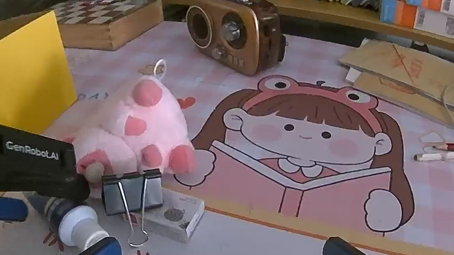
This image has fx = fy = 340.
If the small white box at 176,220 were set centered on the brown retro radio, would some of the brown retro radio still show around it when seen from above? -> yes
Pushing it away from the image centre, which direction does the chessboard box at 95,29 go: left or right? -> left
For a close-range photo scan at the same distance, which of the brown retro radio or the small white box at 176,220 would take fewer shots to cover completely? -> the small white box
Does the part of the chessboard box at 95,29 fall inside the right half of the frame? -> no
